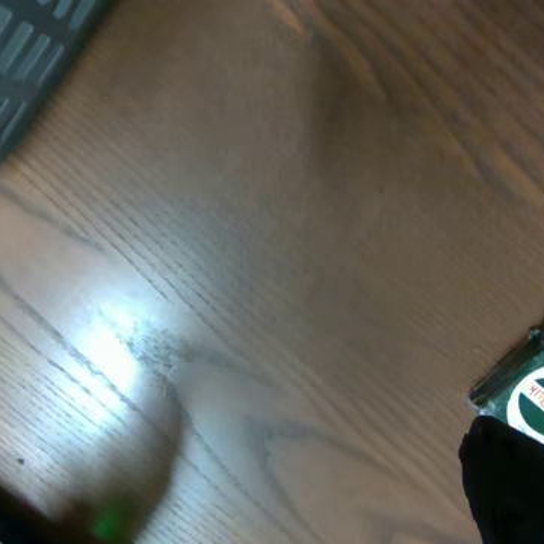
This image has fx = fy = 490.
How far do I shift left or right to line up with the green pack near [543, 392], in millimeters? Right by 194 millimeters.
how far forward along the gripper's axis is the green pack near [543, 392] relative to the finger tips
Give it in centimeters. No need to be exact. 16 centimeters.
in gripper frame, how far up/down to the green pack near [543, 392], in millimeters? Down by 119 millimeters.
